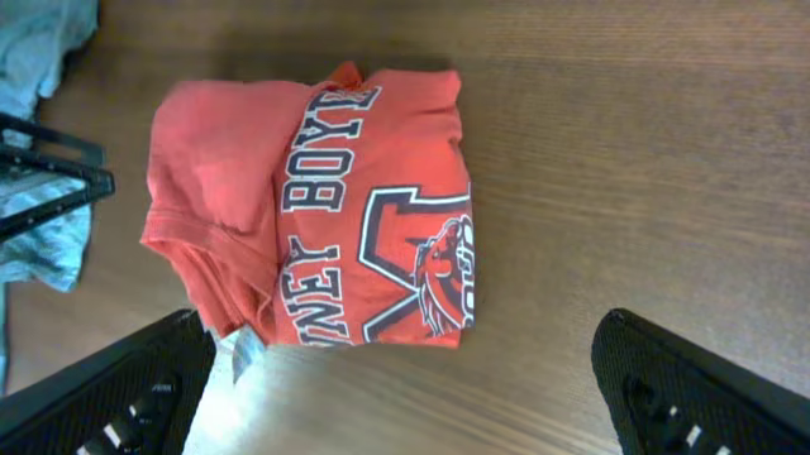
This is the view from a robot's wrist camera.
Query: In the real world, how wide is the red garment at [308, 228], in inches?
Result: 8.4 in
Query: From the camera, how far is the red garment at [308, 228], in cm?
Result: 25.8 cm
